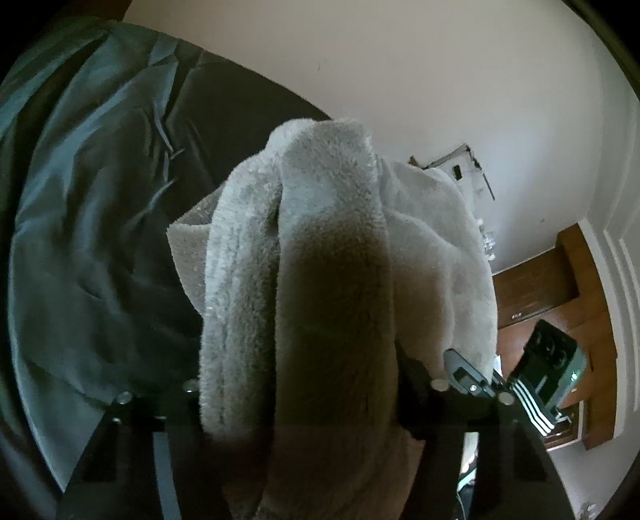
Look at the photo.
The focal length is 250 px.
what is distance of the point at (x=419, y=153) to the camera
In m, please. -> 1.660 meters.
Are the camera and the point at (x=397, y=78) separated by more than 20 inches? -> Yes.
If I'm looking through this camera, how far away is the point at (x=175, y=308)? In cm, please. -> 10.1 centimeters or so.
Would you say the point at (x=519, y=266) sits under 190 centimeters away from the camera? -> No.
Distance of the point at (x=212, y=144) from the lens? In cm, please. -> About 15.3 centimeters.
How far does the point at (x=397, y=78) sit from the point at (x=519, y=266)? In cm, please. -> Just about 432.0 centimeters.
